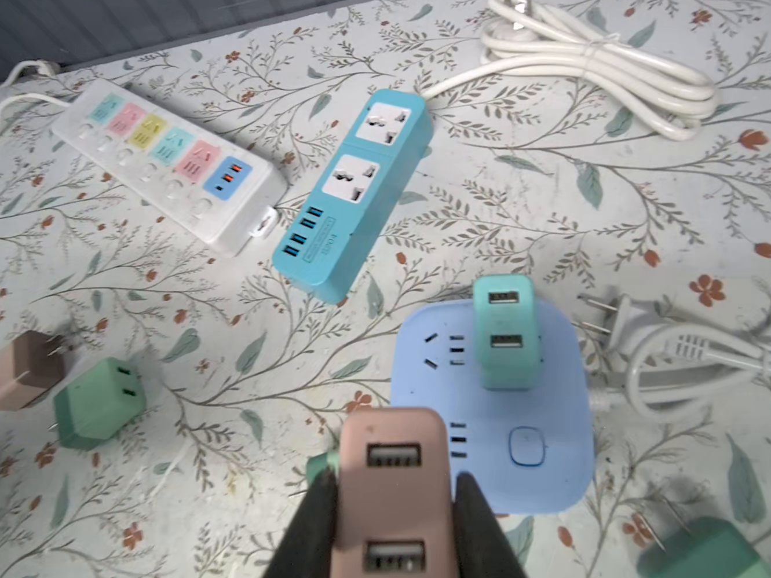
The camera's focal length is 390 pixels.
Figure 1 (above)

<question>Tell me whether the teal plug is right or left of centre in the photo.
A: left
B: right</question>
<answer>A</answer>
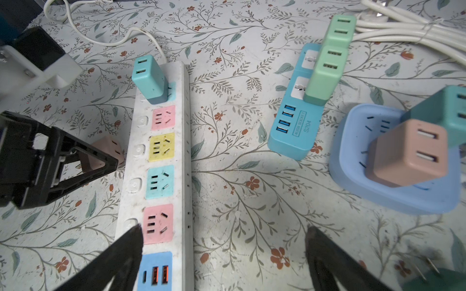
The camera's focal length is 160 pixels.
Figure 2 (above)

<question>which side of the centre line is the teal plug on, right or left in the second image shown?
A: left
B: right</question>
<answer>B</answer>
